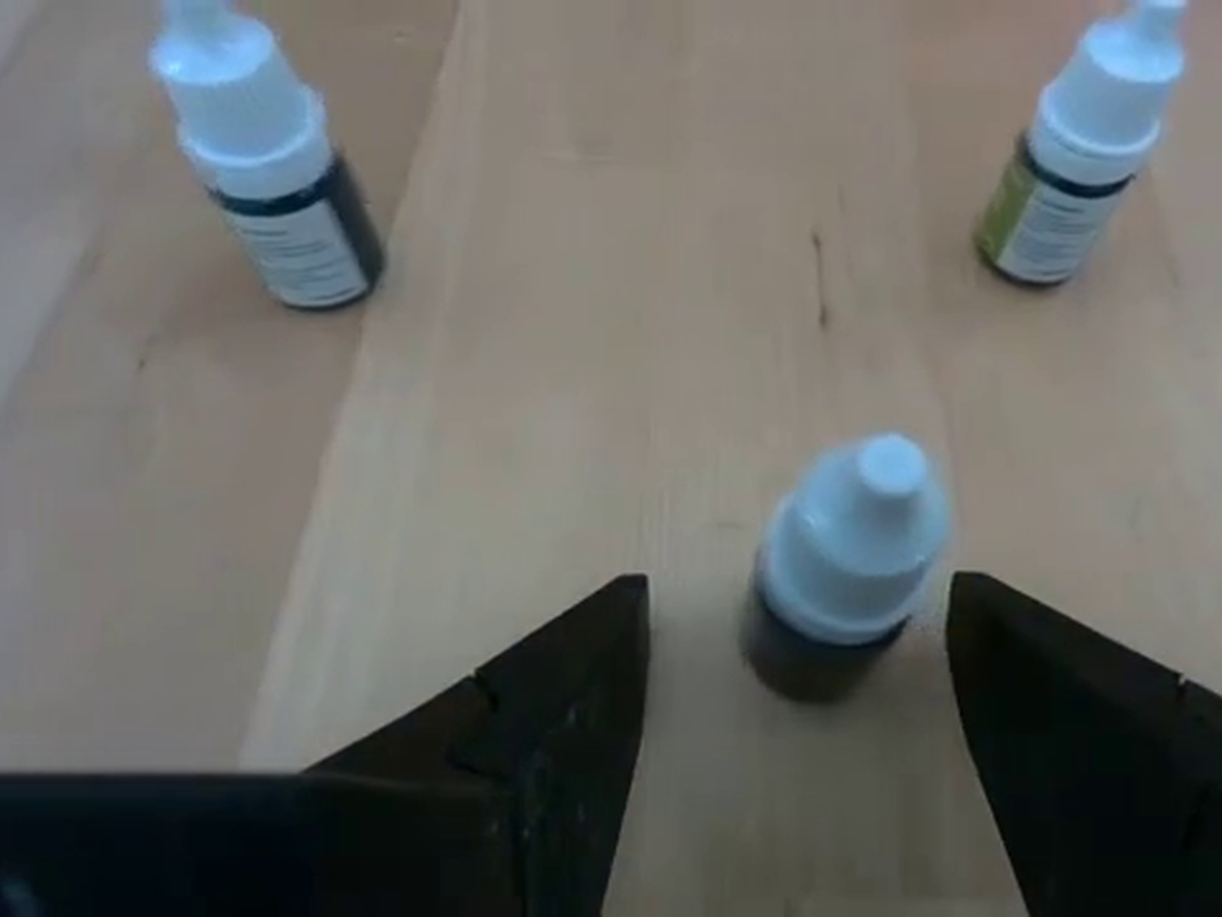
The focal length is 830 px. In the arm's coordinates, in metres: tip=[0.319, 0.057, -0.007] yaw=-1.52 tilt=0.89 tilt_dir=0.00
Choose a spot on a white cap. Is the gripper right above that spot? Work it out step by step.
White cap: at (841, 566)
Where the gripper would land: (809, 610)
Error right in the image ≈ 0.000 m
Error up in the image ≈ -0.008 m (measured in the arm's xy plane; from this camera angle, the point appears above the landing spot)
Image right, in the arm's axes = (cos(yaw), sin(yaw)) = (cos(-1.52), sin(-1.52)) = (0.051, -0.999)
Image up, in the arm's axes = (-sin(yaw), cos(yaw)) = (0.999, 0.051)
Move = error right × image right + error up × image up = 0.000 × (0.051, -0.999) + (-0.008) × (0.999, 0.051) = (-0.008, 0.000) m
New position = tip + move = (0.319, 0.057) + (-0.008, 0.000) = (0.311, 0.057) m
Distance to move = √((-0.008)² + 0.000²) = 0.008 m
Lined up (within 0.02 m)? 0.008 < 0.02, so yes
